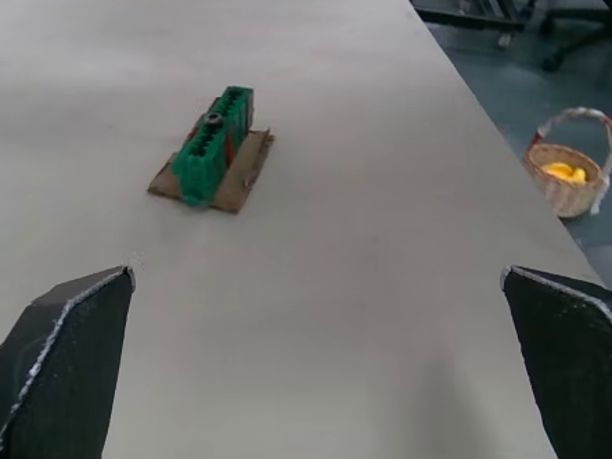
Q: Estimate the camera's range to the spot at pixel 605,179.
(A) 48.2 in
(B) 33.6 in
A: A
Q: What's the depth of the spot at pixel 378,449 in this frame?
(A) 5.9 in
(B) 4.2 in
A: B
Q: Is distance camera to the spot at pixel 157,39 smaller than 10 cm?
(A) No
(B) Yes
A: A
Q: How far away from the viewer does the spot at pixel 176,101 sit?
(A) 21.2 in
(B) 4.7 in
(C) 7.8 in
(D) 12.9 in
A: C
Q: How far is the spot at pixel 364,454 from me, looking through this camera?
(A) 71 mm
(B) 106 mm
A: B
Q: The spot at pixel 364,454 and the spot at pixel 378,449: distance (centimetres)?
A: 0.3 cm.
